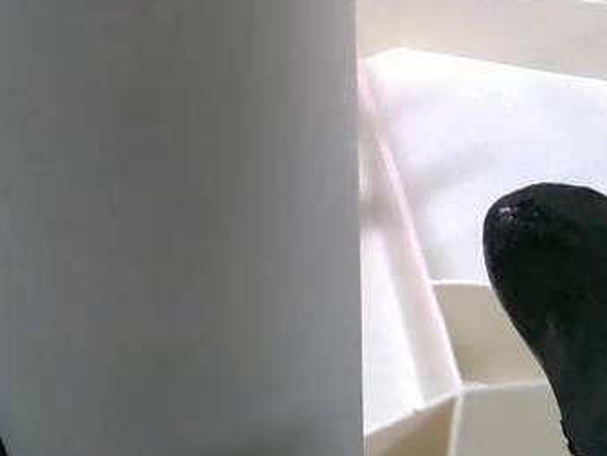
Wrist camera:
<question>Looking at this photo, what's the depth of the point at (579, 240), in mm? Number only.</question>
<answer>86</answer>
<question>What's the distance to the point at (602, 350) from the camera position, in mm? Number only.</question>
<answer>83</answer>
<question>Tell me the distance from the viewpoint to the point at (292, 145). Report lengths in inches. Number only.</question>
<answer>2.3</answer>
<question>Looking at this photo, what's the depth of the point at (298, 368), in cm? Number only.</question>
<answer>6.7</answer>
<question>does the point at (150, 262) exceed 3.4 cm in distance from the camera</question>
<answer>Yes.</answer>
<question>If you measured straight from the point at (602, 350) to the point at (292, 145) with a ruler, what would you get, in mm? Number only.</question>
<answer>45</answer>
